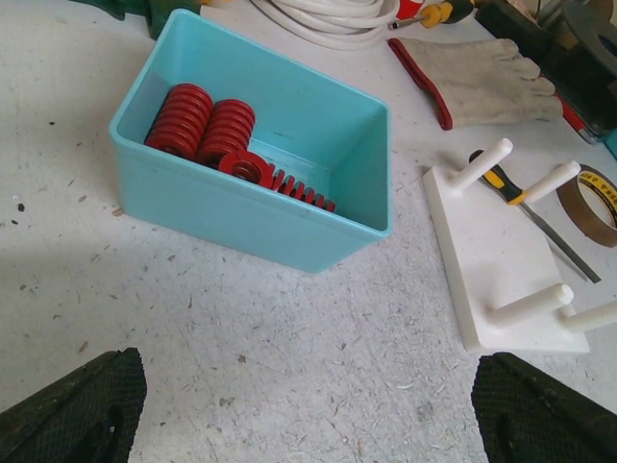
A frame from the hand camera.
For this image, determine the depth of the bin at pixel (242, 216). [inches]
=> 8.3 in
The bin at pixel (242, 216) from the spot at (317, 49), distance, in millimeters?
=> 252 mm
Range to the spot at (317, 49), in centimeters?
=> 39.4 cm
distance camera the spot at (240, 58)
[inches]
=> 9.7 in
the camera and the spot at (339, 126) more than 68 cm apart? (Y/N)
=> N
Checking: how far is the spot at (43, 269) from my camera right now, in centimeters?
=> 20.1 cm
